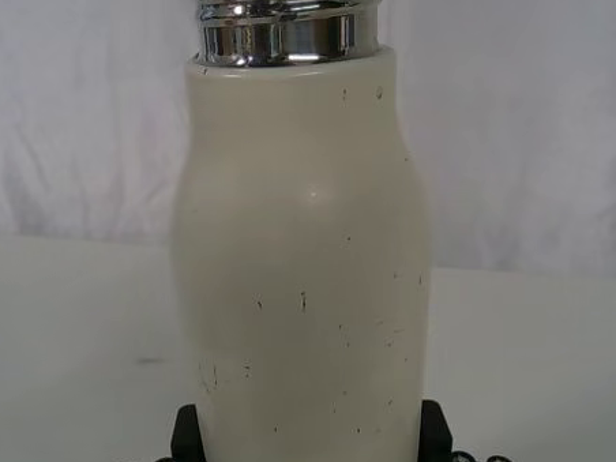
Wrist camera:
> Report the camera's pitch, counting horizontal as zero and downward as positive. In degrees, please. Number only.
24
